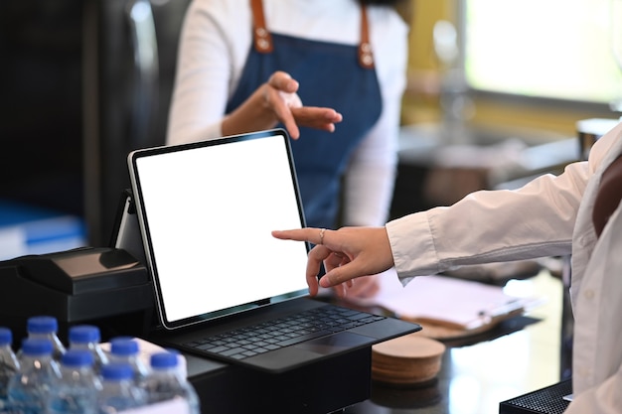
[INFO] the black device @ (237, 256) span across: 1 foot.
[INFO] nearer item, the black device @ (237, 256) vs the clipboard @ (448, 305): The black device.
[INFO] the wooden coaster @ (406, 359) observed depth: 6 feet.
